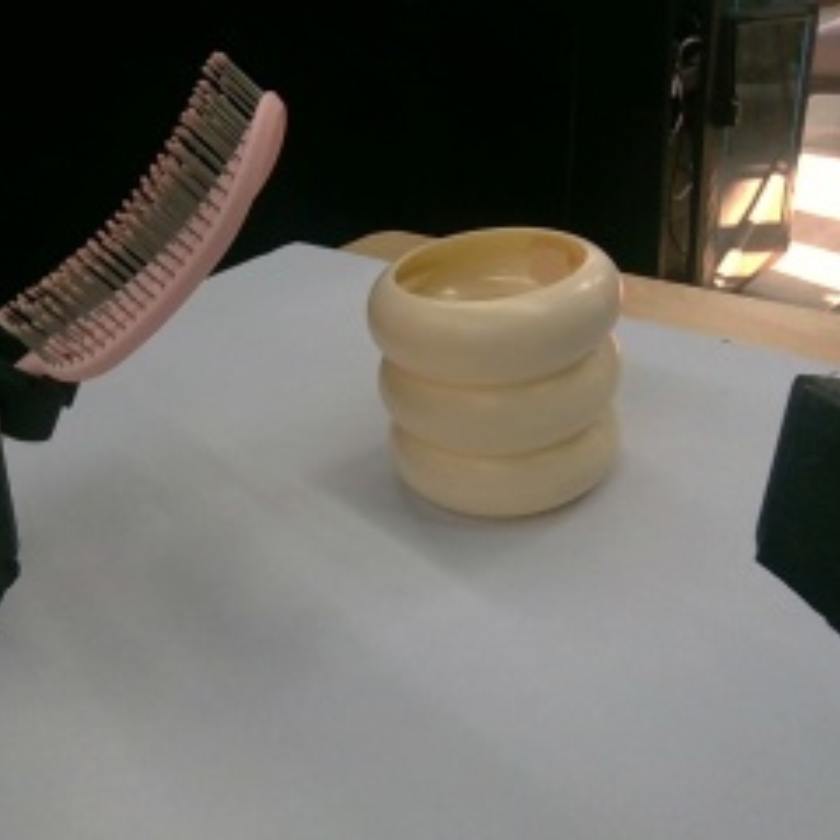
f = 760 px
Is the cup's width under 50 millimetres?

no

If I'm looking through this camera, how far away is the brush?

247 millimetres

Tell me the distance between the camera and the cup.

284 millimetres

